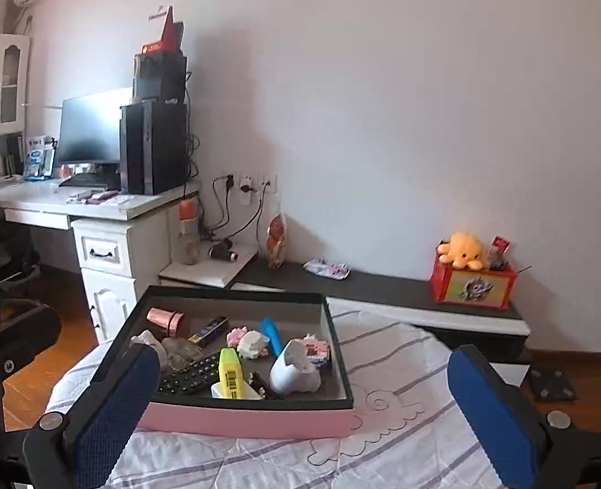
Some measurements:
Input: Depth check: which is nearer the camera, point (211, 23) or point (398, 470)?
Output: Point (398, 470).
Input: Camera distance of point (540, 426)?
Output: Approx. 6.5cm.
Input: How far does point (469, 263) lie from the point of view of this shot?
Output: Approx. 121.1cm.
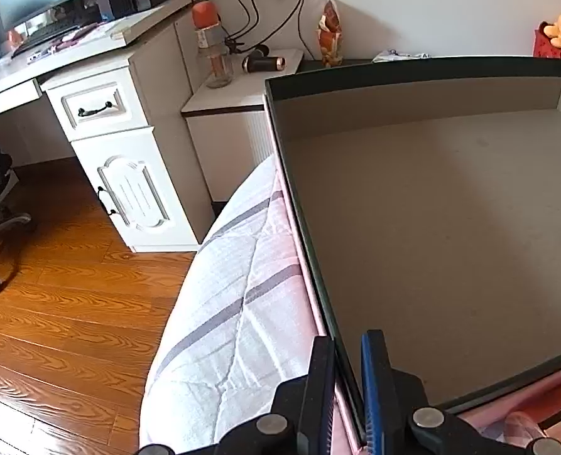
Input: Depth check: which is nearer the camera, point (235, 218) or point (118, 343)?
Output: Point (235, 218).
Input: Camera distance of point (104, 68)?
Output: Approx. 79.0cm.
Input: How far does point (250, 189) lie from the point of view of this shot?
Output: Approx. 27.2cm.
